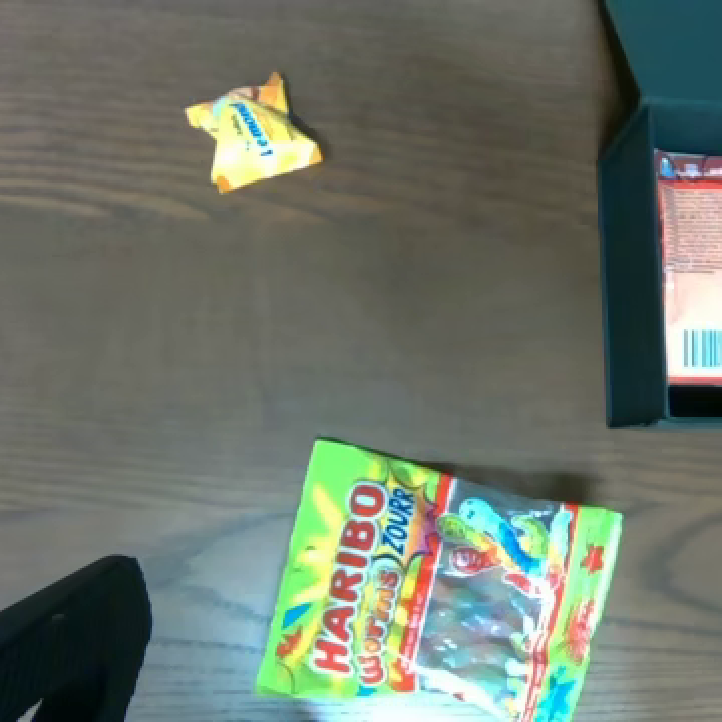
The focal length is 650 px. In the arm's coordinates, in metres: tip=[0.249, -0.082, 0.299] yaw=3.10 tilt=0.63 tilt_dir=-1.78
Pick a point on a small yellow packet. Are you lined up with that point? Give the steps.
Small yellow packet: pixel (265, 149)
Going straight down, the gripper lands at: (383, 498)
Gap right in the image ≈ -0.074 m
Gap up in the image ≈ 0.203 m
Image right, in the arm's axes = (cos(yaw), sin(yaw)) = (cos(3.10), sin(3.10)) = (-0.999, 0.042)
Image up, in the arm's axes = (-sin(yaw), cos(yaw)) = (-0.042, -0.999)
Move = gap right · image right + gap up · image up = -0.074 · (-0.999, 0.042) + 0.203 · (-0.042, -0.999) = (0.065, -0.206) m
Goal = tip + move = (0.249, -0.082) + (0.065, -0.206) = (0.314, -0.288) m
Distance to move = √(0.065² + (-0.206)²) = 0.216 m
Lined up (within 0.02 m)? 0.216 ≥ 0.02, so no
